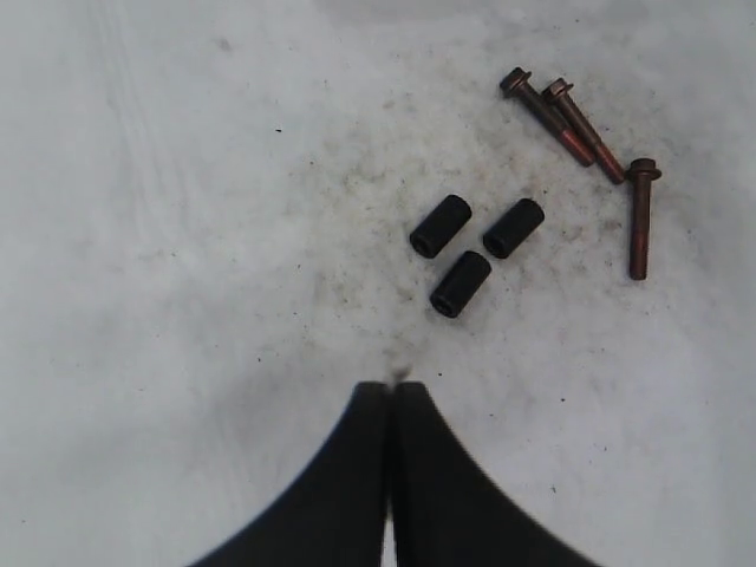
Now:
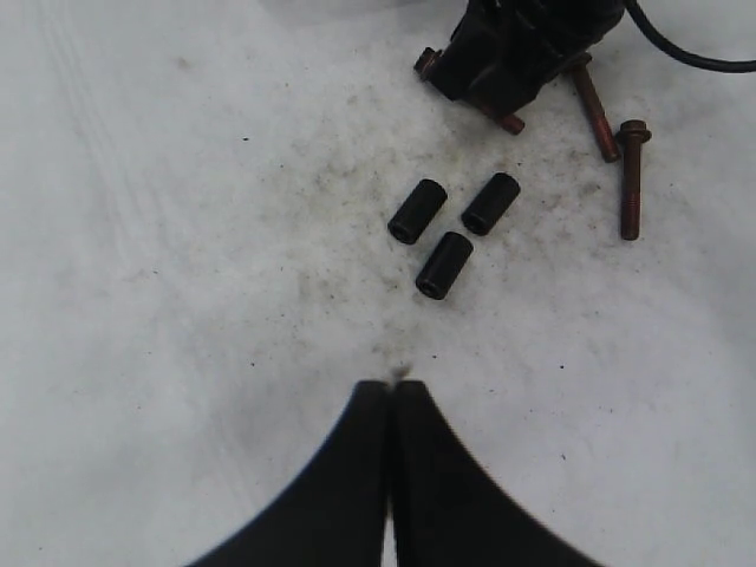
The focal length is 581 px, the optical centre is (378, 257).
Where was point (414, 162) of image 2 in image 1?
[442, 176]
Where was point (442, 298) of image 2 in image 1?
[455, 316]
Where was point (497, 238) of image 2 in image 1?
[515, 262]
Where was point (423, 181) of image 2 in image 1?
[450, 196]
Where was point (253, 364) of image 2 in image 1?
[259, 359]
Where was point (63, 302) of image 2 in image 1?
[75, 273]
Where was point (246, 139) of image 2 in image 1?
[279, 131]
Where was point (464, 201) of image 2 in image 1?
[487, 222]
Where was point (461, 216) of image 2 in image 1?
[482, 237]
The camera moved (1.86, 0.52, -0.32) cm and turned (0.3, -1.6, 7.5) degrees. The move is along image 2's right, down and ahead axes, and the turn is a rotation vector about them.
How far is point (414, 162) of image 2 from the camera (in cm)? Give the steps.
In image 1: (442, 176)
Lens distortion: small
Without the rotation = (442, 176) rotated by (-0.3, 1.6, -7.5) degrees = (447, 170)
Parallax in x = 447 − 414 = 33 px
Pixels from centre = 447 − 378 = 69 px
Depth = (focal length × move right − pixels from centre × move ahead) / parallax = (581 × 1.86 − 69 × (-0.32)) / 33 = (1080.66 − (-22.08)) / 33 = 1102.74 / 33 = 33.4 cm
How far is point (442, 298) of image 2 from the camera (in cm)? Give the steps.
In image 1: (455, 316)
Lens distortion: small
Without the rotation = (455, 316) rotated by (-0.3, 1.6, -7.5) degrees = (479, 308)
Parallax in x = 479 − 442 = 37 px
Pixels from centre = 479 − 378 = 101 px
Depth = (focal length × move right − pixels from centre × move ahead) / parallax = (581 × 1.86 − 101 × (-0.32)) / 37 = (1080.66 − (-32.32)) / 37 = 1112.98 / 37 = 30.1 cm
